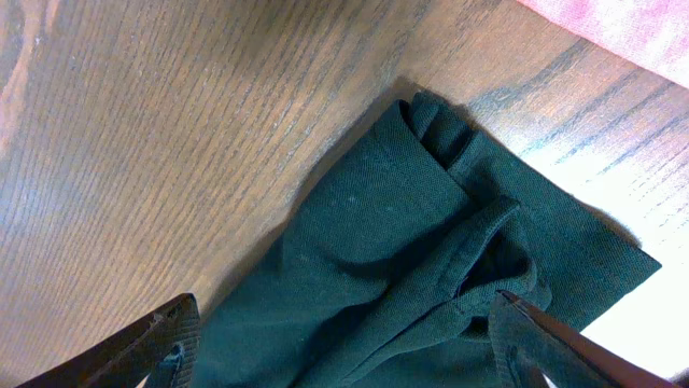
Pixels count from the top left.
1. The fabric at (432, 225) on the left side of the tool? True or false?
False
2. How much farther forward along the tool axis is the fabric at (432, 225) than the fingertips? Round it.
Around 7 cm
